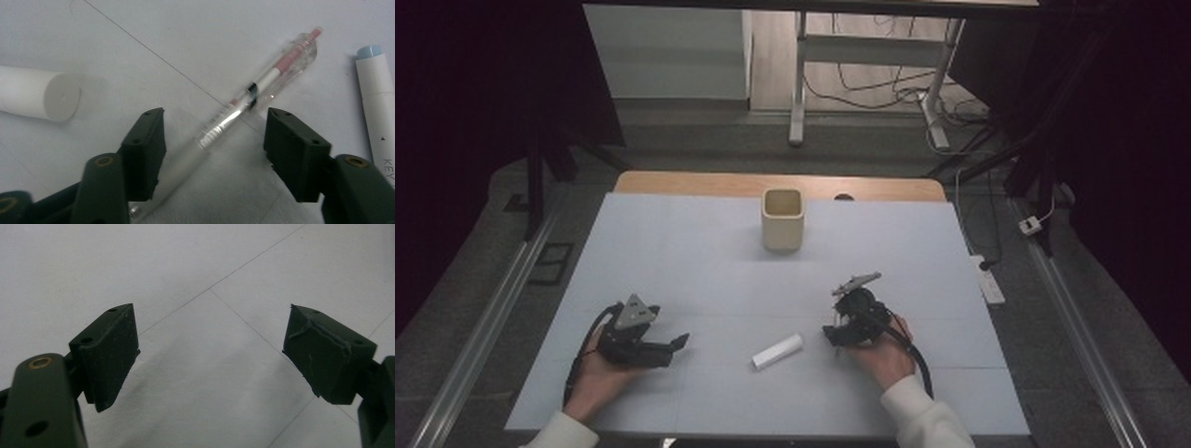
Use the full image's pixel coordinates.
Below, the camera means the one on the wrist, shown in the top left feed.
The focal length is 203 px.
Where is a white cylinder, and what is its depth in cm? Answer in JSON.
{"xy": [42, 95], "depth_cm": 8.9}
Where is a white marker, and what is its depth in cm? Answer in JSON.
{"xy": [377, 98], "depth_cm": 10.4}
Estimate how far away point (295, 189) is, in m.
0.07
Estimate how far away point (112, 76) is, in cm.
11.6
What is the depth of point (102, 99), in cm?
11.3
